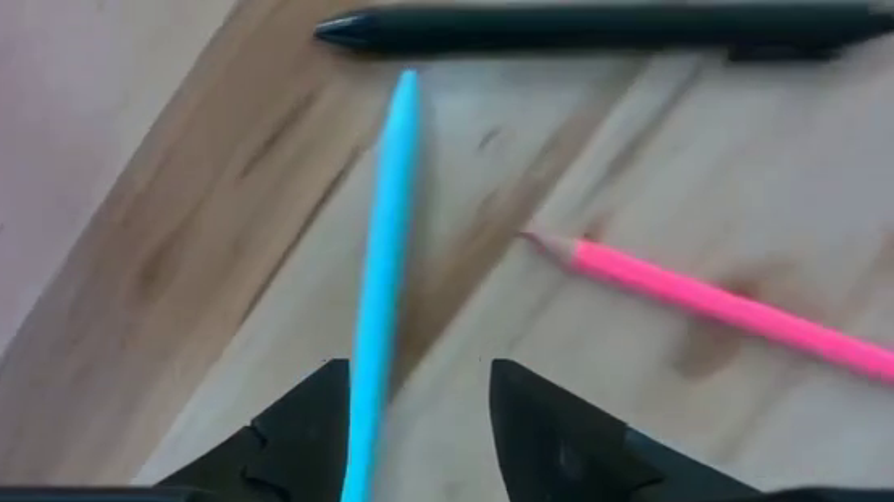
If you number the objects in this photo along a horizontal line so that the light-blue pencil located at (x=381, y=291) gets a smaller number than the pink pencil located at (x=715, y=304), do you start counting from the right or left? Answer: left
If the pink pencil located at (x=715, y=304) is towed to the left on screen, is it being pulled toward the light-blue pencil located at (x=381, y=291)? Answer: yes
